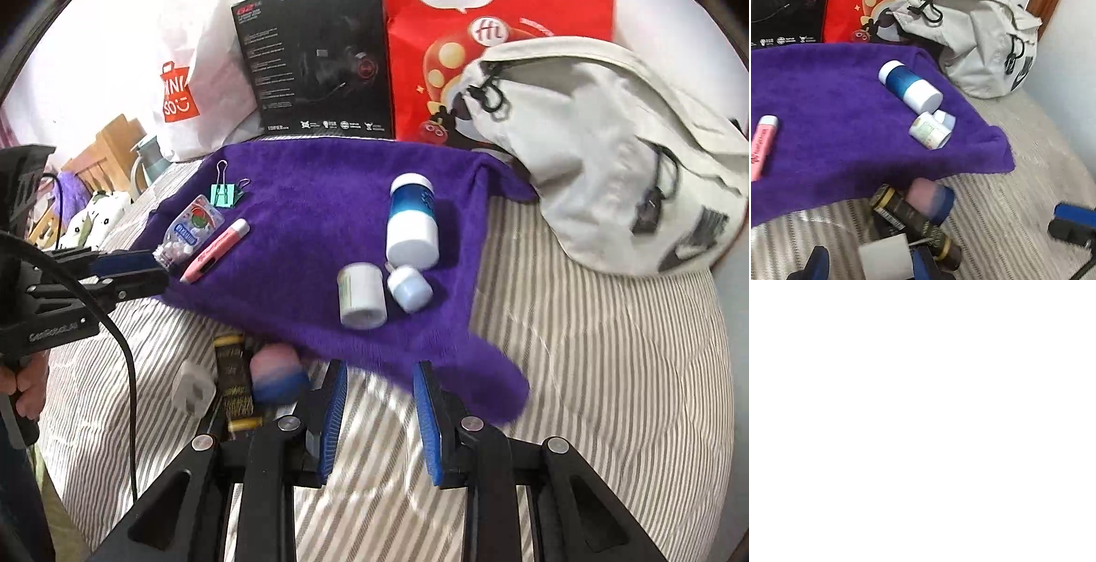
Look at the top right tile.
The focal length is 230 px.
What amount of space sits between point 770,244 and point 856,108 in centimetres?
16.1

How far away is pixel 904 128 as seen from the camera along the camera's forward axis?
24.1cm

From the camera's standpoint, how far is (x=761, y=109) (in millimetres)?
191

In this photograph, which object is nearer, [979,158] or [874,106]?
[979,158]

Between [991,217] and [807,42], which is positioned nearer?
[991,217]

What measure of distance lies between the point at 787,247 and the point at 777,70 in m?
0.215

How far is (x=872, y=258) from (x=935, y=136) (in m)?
0.128

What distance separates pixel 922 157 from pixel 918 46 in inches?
11.57

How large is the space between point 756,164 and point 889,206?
4.05 inches

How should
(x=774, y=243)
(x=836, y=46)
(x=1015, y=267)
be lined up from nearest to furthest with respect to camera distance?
(x=774, y=243)
(x=1015, y=267)
(x=836, y=46)

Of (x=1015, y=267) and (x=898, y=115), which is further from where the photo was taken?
(x=898, y=115)

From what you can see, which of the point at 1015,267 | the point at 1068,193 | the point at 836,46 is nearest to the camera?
the point at 1015,267

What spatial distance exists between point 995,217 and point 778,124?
223mm

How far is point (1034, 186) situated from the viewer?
0.893 ft

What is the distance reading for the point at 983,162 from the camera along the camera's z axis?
0.225m

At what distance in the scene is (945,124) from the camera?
0.242 m

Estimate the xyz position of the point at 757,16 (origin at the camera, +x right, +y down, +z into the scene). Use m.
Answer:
(-0.217, -0.201, 0.240)

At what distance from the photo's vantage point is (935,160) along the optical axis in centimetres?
18.3

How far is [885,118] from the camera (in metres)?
0.242

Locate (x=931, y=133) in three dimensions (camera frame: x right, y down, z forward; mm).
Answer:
(7, -6, 216)

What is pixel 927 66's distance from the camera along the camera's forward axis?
315 mm

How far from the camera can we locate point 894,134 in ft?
0.752

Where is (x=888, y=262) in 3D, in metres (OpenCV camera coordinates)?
(-0.018, 0.067, 0.114)
